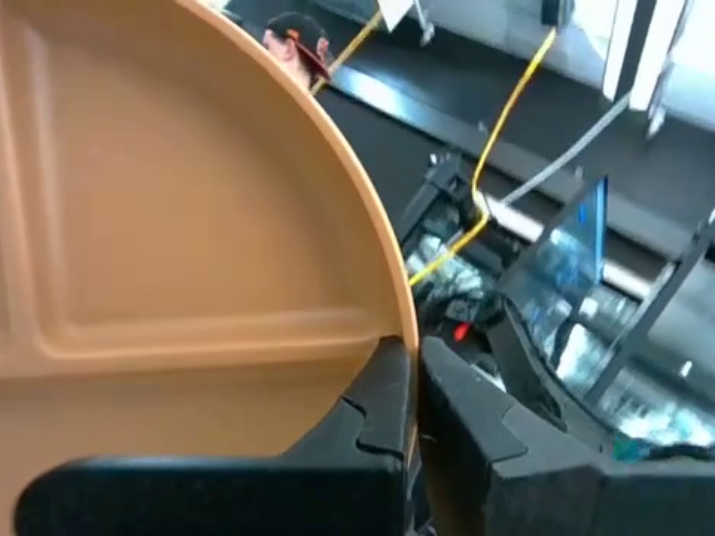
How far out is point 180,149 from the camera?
115mm

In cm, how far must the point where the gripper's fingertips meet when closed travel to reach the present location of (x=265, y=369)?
3.5

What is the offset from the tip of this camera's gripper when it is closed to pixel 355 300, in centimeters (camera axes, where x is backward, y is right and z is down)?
(-1.0, -1.0, -1.2)

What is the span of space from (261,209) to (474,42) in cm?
412.7

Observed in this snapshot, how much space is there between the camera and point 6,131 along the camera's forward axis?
0.112m

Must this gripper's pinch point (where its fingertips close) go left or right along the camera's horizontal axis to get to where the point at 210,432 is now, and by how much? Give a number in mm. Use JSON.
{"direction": "left", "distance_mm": 47}

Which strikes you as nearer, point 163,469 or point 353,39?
point 163,469

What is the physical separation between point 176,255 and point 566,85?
3.854 meters

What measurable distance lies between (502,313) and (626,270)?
2.872 meters

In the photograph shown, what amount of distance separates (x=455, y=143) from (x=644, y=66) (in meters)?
1.745

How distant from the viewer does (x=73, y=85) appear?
0.112 meters

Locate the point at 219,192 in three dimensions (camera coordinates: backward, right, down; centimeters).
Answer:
(-11.6, -3.3, -1.8)

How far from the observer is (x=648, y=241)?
2.869 metres

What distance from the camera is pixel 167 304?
121 millimetres

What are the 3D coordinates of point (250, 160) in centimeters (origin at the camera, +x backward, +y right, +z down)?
(-11.5, -2.5, -2.6)

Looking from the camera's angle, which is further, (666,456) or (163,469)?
(666,456)

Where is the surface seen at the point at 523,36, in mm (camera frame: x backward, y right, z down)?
(-3408, 1174, -1639)

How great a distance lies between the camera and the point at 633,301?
3.054m

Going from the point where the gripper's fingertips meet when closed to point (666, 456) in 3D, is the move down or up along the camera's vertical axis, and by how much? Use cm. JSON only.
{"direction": "down", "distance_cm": 9.8}

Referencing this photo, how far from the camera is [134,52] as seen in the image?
0.111 m

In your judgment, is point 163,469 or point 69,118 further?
point 69,118

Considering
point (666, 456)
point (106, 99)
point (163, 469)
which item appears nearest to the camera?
point (163, 469)

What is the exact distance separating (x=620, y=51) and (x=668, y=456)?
2.014 m

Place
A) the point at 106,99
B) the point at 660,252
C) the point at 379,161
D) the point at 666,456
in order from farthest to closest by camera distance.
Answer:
1. the point at 379,161
2. the point at 660,252
3. the point at 666,456
4. the point at 106,99

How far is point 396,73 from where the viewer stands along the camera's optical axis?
12.575 ft

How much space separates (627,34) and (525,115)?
1.679 m

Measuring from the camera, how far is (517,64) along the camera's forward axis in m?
3.611
